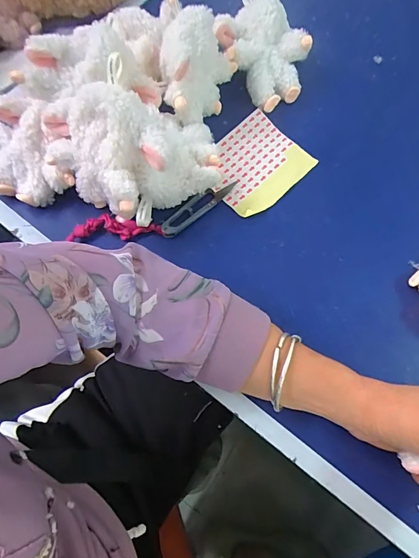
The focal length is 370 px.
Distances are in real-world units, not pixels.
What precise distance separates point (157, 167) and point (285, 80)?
23.1cm

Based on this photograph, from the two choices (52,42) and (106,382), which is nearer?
(52,42)

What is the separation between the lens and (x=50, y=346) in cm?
26.5

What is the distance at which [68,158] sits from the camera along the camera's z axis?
364mm

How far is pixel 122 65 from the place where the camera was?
326 mm

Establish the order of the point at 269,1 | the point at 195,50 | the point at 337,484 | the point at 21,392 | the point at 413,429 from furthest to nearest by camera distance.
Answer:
the point at 21,392 → the point at 269,1 → the point at 195,50 → the point at 337,484 → the point at 413,429

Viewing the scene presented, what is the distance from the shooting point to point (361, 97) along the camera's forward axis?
478mm

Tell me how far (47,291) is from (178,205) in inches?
7.63

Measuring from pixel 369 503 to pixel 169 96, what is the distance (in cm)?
44.0

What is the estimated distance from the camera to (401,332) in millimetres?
387

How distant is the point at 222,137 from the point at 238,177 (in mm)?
58

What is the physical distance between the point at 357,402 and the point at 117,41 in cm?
41.0

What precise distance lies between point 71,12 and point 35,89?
226 millimetres

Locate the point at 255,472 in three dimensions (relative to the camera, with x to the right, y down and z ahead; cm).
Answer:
(12.6, 52.5, 101.8)

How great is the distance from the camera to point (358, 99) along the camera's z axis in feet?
1.562

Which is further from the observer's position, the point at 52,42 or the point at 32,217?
the point at 32,217

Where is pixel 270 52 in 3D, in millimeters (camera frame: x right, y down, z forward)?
(74, -276, 456)

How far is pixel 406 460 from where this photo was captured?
296 millimetres

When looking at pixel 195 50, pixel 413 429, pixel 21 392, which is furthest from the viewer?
pixel 21 392

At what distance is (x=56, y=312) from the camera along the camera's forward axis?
256 mm

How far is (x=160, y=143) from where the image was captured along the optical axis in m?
0.337

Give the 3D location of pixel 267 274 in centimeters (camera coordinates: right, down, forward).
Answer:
(6.3, -0.5, 40.1)
